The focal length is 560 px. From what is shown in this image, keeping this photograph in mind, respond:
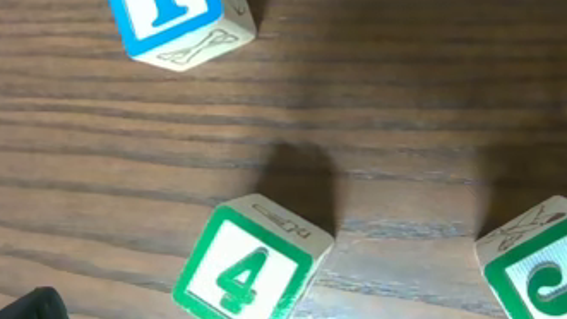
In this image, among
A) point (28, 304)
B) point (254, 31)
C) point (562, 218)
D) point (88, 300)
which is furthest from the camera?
point (88, 300)

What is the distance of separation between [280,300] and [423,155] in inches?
2.36

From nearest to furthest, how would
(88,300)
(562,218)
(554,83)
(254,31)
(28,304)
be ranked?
1. (28,304)
2. (562,218)
3. (554,83)
4. (254,31)
5. (88,300)

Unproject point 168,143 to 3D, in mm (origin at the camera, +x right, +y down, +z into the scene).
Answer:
(-37, -6, 186)

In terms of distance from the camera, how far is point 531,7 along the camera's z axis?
155mm

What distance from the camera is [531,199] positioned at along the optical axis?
157 millimetres

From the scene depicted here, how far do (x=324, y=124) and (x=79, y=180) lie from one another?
8.6 cm

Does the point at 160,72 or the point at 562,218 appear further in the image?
the point at 160,72

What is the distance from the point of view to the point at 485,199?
6.31 inches

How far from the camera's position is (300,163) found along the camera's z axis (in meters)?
0.17

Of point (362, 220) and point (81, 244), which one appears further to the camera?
point (81, 244)

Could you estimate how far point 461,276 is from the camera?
16.3 cm

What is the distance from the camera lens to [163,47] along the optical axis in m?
0.15

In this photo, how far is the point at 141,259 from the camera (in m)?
0.19

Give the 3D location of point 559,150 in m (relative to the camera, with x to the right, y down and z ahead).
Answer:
(0.080, -0.003, 0.154)

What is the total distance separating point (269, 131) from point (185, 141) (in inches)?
1.12

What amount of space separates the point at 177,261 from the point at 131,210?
0.076 ft

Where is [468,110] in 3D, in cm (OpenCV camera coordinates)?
(5.5, -1.5, 16.1)

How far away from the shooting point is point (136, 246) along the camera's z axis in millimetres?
190

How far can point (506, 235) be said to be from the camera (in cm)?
14.6

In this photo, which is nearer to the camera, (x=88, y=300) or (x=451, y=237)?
(x=451, y=237)

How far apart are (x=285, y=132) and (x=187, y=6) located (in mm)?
49

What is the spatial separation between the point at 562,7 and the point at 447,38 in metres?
0.03
